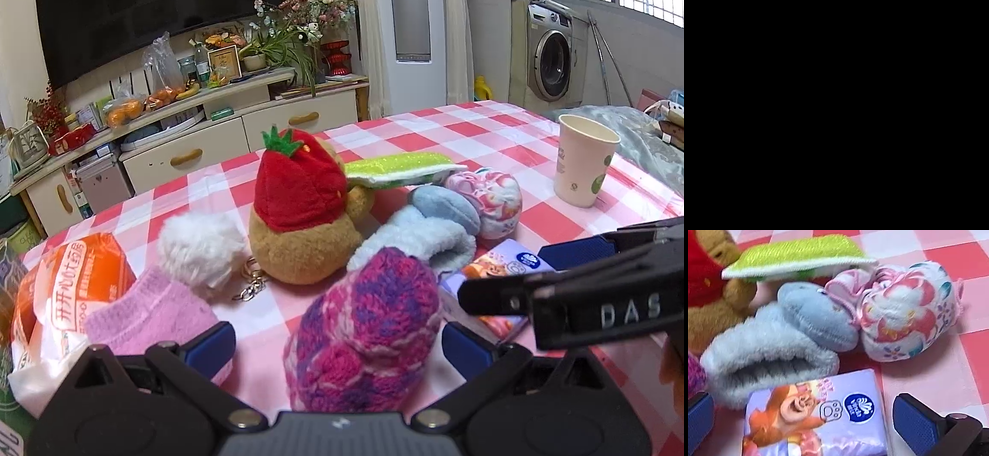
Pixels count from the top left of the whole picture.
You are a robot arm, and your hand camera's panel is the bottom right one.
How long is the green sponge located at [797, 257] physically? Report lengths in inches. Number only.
3.3
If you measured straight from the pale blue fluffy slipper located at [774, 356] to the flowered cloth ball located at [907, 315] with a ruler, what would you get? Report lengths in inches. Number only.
2.8
